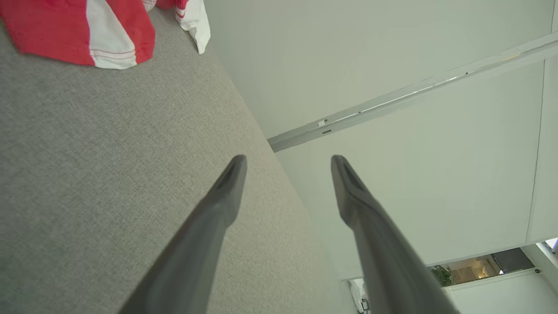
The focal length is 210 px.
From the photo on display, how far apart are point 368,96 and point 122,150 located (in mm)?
736

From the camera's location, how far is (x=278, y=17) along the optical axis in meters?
0.631

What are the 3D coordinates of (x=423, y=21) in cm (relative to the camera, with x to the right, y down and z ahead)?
(41.8, -37.4, 60.4)

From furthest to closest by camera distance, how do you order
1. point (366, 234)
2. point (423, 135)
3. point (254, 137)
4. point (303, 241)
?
point (423, 135) → point (303, 241) → point (254, 137) → point (366, 234)

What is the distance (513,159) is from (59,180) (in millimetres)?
1258

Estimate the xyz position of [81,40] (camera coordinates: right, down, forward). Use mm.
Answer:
(-163, -90, 166)

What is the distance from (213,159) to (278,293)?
9.01 inches

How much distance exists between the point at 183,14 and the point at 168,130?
7.11 inches

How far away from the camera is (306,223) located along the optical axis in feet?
1.902

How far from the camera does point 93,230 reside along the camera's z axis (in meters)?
0.145

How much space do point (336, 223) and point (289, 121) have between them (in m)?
0.592

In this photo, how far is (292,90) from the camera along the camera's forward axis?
29.42 inches

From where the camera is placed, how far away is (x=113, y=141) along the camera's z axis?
0.571ft

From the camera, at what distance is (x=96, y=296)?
136 mm

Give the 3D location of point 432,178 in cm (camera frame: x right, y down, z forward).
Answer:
(64.5, 12.2, 88.4)

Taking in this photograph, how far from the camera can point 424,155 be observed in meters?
0.837

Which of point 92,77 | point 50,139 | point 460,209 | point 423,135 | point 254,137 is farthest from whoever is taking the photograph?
point 460,209

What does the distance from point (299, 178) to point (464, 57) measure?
2.345 feet

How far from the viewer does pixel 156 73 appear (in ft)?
0.788

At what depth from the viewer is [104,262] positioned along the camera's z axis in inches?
5.74

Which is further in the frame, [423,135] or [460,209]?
[460,209]

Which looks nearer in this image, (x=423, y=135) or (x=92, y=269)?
(x=92, y=269)

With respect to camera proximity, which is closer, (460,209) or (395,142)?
(395,142)
